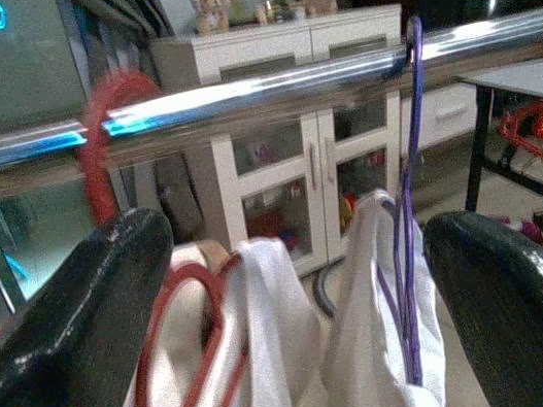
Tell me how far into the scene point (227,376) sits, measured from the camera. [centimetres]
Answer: Its depth is about 22.9 cm.
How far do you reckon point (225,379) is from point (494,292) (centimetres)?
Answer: That's roughly 18.1 cm.
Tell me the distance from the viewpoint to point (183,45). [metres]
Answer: It's about 0.993 m away.
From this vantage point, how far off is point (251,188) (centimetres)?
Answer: I'd estimate 109.1 cm.
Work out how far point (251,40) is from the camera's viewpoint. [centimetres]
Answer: Point (251,40) sits about 100.2 cm away.
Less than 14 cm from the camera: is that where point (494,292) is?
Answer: yep
